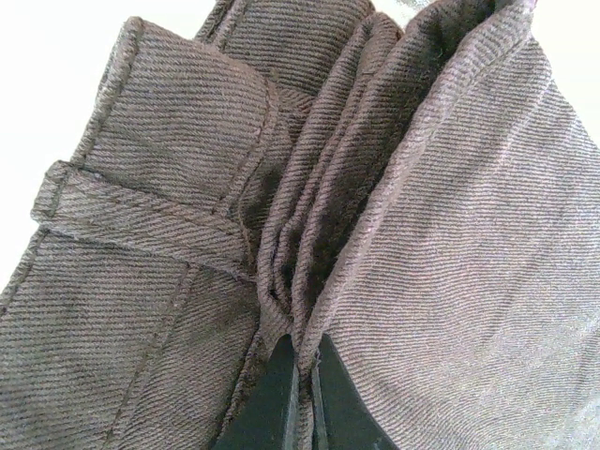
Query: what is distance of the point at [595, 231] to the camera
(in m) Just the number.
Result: 0.125
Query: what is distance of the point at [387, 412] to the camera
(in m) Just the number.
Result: 0.110
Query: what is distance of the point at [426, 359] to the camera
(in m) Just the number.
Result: 0.115
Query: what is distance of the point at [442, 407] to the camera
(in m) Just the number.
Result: 0.124
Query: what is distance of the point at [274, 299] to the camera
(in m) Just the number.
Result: 0.090
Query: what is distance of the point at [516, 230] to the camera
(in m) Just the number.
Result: 0.116
